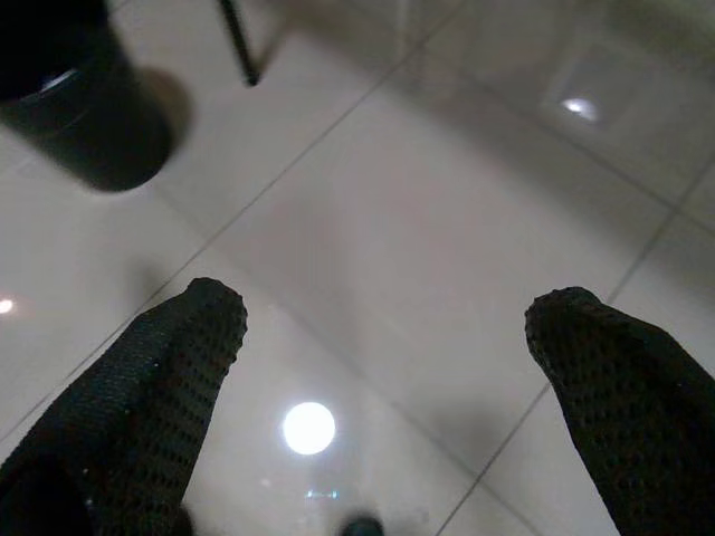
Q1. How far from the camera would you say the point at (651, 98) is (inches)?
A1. Depth: 32.7 in.

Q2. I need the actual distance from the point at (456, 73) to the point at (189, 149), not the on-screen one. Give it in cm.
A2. roughly 50.9 cm

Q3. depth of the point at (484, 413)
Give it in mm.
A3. It's 627 mm away.

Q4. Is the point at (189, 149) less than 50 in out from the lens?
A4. yes

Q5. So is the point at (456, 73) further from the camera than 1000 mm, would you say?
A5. no

